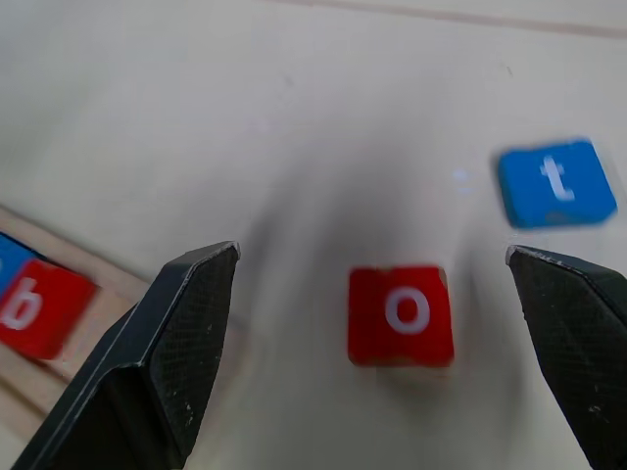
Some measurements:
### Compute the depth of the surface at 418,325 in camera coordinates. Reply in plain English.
Around 10.5 cm.

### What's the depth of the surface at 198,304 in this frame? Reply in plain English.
Depth: 7.6 cm.

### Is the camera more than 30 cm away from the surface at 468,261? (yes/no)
No

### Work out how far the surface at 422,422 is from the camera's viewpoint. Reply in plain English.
It's roughly 9.9 cm from the lens.

